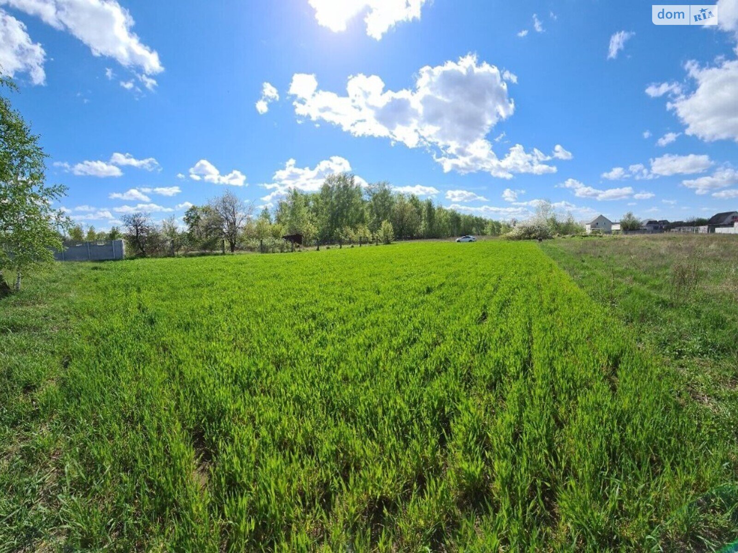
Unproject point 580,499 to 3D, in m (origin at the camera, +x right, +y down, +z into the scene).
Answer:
(1.61, 1.70, 2.40)

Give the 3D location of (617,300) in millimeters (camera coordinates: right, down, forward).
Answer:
(7322, 699, 9258)

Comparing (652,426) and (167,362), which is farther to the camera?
(167,362)

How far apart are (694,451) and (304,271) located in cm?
1726

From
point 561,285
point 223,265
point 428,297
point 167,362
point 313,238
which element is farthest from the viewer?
point 313,238

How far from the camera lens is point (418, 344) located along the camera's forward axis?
5.82 metres

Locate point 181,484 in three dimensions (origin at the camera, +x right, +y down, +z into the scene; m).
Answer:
(-1.62, 1.80, 2.72)

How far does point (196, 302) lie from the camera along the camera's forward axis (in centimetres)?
1025

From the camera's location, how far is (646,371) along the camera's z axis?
15.3ft

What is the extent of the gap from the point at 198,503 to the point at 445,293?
370 inches

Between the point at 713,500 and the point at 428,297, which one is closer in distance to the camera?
the point at 713,500

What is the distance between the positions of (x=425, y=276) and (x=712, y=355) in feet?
34.3

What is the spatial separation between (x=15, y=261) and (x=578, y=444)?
16953 millimetres

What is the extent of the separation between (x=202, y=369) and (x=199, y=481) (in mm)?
2345

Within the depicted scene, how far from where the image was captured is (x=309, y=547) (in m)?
2.20

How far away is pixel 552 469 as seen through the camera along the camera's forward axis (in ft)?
9.46

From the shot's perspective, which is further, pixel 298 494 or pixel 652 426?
pixel 652 426

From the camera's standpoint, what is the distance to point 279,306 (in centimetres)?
939

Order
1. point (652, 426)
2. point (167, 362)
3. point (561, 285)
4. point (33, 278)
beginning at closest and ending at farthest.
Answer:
point (652, 426), point (167, 362), point (561, 285), point (33, 278)

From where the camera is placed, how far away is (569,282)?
12.8 m

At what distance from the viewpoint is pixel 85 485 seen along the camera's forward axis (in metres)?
2.84

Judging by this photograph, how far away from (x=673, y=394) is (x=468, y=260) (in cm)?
1883

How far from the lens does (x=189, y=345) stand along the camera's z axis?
6.14 m
